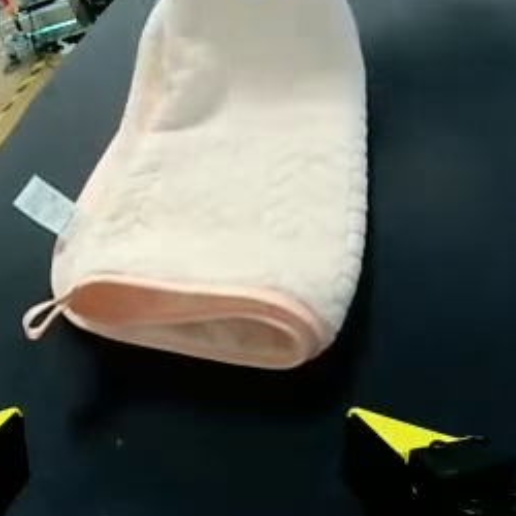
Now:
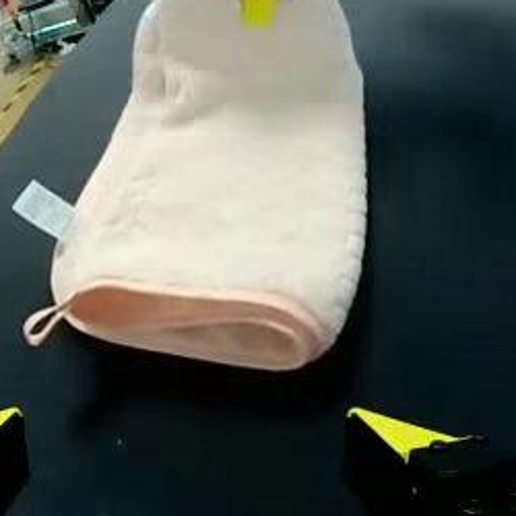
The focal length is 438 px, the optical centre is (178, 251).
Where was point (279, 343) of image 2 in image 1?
[278, 341]
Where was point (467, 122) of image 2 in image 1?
[468, 121]
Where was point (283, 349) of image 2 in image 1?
[283, 347]
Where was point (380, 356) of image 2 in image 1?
[381, 354]
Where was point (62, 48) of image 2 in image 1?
[63, 48]
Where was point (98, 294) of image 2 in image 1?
[96, 288]
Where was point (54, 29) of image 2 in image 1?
[55, 30]
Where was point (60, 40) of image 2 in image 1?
[61, 40]
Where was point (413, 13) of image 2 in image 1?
[414, 11]
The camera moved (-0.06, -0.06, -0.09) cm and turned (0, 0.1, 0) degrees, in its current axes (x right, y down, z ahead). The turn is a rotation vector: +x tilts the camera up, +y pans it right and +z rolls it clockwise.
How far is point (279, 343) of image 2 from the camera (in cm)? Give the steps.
Same point in image 1: (278, 341)
Lens distortion: small
With the camera's turn undone = (278, 341) rotated by (0, -0.1, 0) degrees = (277, 341)
Shift in x = 277 − 279 = -2 px, too small to triangulate
Depth by eye ≈ 20.6 cm
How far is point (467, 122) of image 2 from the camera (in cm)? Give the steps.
Same point in image 1: (468, 121)
Lens distortion: too large to triangulate
Depth by eye ≈ 27.7 cm
